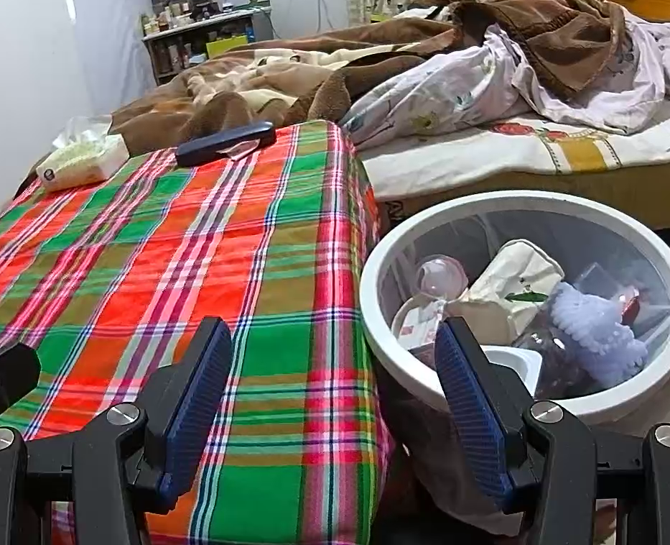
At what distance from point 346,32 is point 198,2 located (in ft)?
4.238

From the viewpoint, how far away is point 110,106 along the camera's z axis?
1908 mm

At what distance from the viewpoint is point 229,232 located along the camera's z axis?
408 millimetres

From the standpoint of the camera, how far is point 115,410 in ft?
0.265

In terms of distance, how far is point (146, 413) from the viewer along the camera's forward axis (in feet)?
0.272

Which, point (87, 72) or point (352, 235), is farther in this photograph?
point (87, 72)

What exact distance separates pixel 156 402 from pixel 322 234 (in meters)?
0.298

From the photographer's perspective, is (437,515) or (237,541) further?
(437,515)

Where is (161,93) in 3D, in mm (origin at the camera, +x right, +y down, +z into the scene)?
(-499, -501, 1124)

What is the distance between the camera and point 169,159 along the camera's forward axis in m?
0.621

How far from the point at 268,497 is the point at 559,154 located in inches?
28.83

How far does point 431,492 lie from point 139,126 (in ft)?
2.580

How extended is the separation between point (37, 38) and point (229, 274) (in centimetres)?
179.0

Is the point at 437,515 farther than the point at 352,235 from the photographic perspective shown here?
No

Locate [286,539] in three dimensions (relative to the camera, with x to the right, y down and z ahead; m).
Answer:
(-0.021, 0.122, 0.173)

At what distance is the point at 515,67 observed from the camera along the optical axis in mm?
863

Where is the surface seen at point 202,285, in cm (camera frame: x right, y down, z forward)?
(-10.6, 1.1, 34.5)

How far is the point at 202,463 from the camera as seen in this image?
211 millimetres

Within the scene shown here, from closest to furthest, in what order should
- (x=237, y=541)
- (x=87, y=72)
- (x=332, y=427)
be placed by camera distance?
(x=237, y=541) < (x=332, y=427) < (x=87, y=72)

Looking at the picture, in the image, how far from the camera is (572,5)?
93.1cm

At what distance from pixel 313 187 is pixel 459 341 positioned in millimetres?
373

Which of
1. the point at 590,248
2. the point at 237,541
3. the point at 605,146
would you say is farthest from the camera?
the point at 605,146

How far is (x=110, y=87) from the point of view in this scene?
1.891 m
